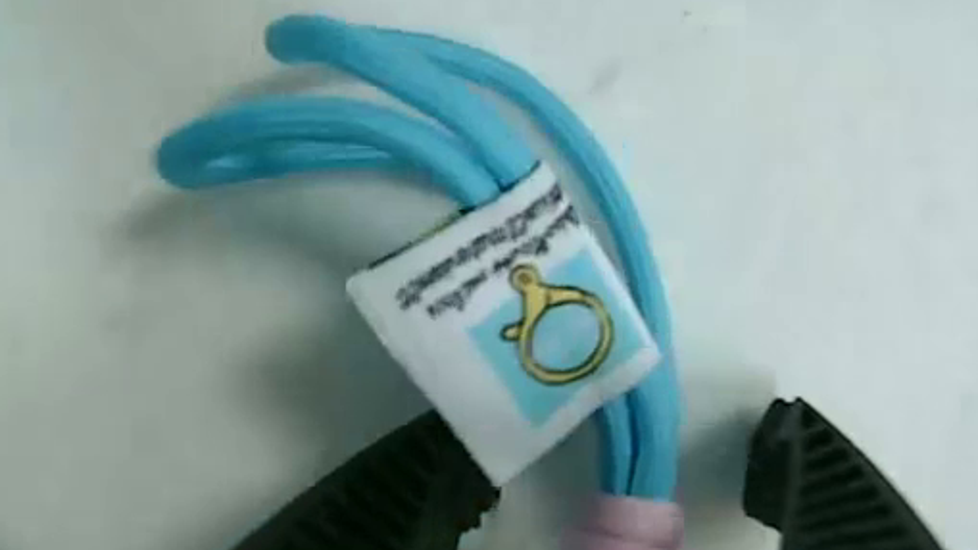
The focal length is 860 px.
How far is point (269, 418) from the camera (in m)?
0.14
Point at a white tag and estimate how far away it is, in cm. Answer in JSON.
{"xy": [506, 312], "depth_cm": 11.8}
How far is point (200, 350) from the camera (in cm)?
14.4
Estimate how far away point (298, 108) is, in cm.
13.3
